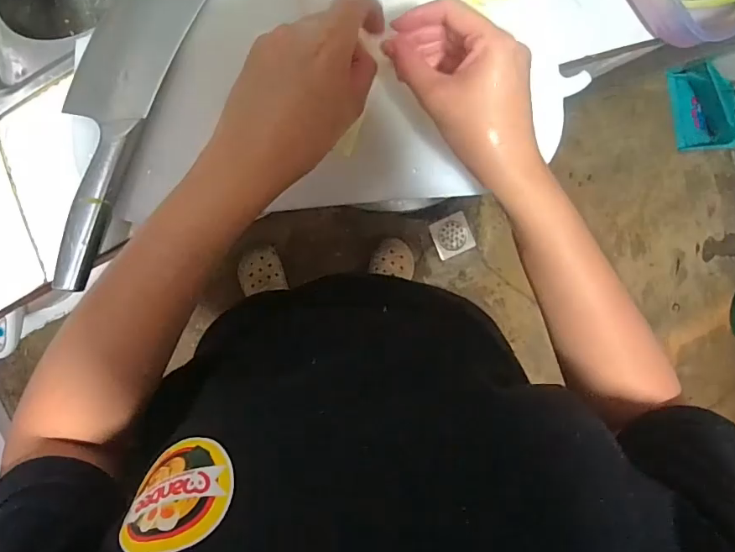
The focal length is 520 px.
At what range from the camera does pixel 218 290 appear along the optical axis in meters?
1.24

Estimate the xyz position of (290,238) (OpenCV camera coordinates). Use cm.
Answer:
(-19.0, -9.5, 127.8)

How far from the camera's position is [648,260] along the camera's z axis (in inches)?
54.60

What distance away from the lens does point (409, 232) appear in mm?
1300

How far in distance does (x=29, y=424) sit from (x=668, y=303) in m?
1.62

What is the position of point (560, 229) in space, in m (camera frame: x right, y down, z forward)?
(0.116, -0.029, 0.295)

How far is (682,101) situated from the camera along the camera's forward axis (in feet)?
4.37

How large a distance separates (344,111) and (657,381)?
259 mm

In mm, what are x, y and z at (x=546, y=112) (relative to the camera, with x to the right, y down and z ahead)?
(140, -129, 375)

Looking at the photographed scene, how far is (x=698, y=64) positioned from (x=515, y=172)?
1436 mm

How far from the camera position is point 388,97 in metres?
0.36

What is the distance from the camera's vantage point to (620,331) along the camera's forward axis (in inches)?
11.87

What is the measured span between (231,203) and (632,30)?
1.249ft

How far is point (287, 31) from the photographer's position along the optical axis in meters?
0.25

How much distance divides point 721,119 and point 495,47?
147.4 centimetres

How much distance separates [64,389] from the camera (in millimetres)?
248

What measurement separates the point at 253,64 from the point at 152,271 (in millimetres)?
124

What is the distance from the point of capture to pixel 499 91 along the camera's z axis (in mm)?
274
